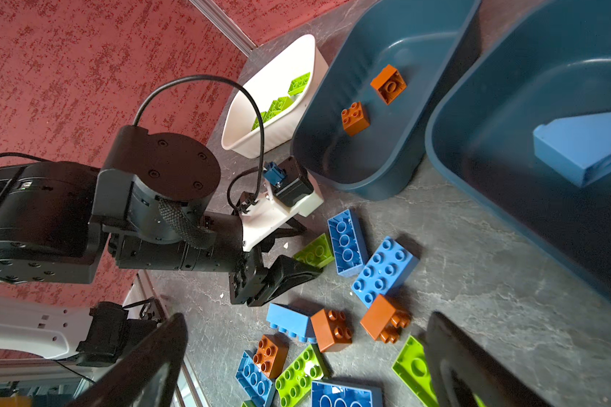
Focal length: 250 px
**Question:** If the photo were flipped upside down, which of the orange-brown lego located at x=389, y=84 or the blue brick located at x=389, y=267 would end up nearer the bottom edge?
**Answer:** The orange-brown lego

**Question:** If I draw an arrow from the orange-brown lego located at x=389, y=84 to the gripper, does it point right or left?
**Answer:** Left

**Question:** If a waterline drawn on the image rose steadily from its bottom edge, which of the orange-brown lego located at x=389, y=84 or the blue lego located at x=343, y=225 would it reach first?
**Answer:** The blue lego

